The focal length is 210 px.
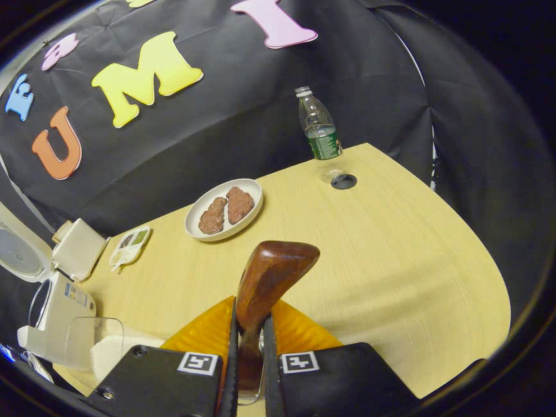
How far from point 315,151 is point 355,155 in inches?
5.54

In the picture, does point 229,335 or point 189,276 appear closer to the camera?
point 229,335

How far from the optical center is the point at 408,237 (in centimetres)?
24.3

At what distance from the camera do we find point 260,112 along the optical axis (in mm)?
534

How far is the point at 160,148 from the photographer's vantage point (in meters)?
0.543

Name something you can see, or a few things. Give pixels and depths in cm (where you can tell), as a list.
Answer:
- small packet [129, 245]: 47.9 cm
- wooden table [381, 271]: 22.3 cm
- cream box [79, 248]: 44.0 cm
- wooden spoon [275, 271]: 8.2 cm
- open rice cooker [57, 309]
- water bottle [320, 126]

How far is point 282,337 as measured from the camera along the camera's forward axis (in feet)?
0.287

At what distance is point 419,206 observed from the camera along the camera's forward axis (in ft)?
0.893

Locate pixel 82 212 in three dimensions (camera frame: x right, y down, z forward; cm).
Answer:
(-80.7, 0.5, 57.4)

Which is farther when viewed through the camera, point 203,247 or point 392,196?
point 203,247

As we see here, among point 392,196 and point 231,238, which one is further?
point 231,238

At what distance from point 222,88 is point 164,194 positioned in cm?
43.4

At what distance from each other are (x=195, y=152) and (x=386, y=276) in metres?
0.592

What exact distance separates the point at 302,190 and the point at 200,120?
38.0cm

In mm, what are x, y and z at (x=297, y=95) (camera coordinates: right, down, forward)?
(44, -231, 322)

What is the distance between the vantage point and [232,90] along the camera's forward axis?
486 millimetres

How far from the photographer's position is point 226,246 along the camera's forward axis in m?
0.364

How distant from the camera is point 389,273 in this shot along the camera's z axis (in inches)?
8.45
